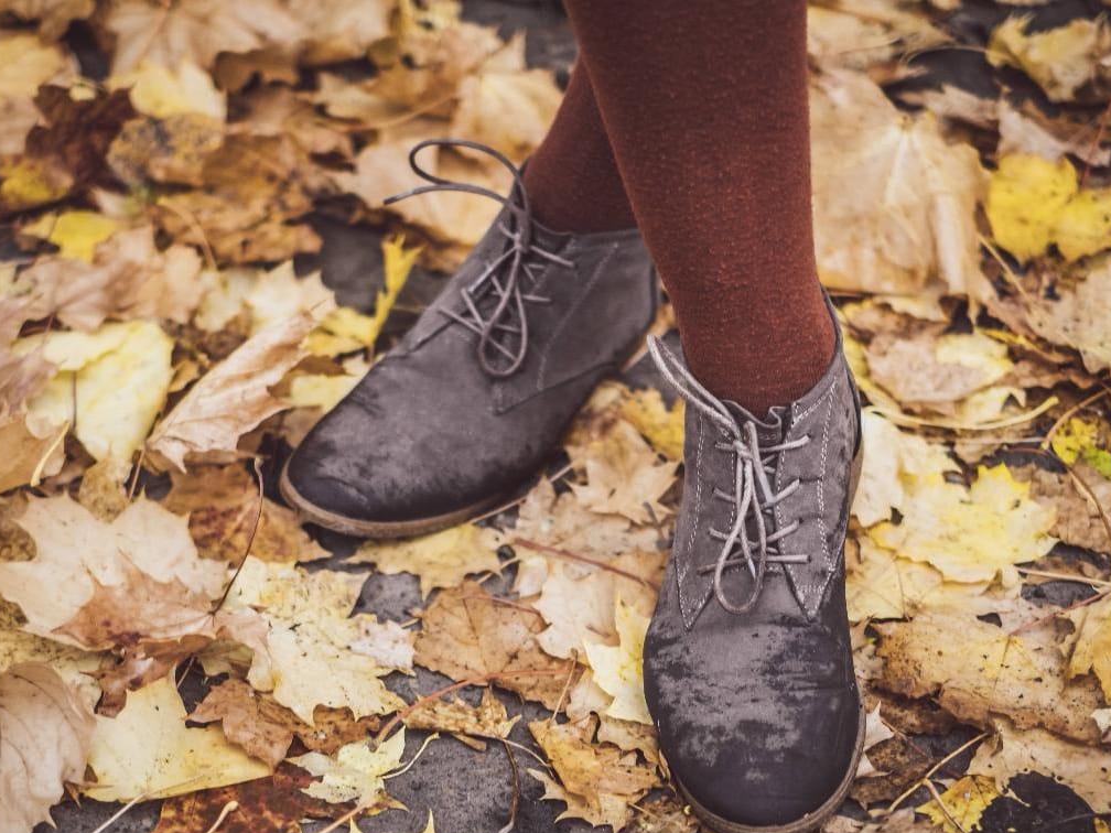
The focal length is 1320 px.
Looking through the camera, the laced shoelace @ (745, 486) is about 59.5 cm away.
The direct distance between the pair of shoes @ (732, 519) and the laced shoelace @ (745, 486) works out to 1.9 cm.
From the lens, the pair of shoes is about 60.6 cm away.
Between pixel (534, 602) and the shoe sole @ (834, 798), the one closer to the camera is the shoe sole @ (834, 798).
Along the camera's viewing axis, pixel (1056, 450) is 72.5 cm out.
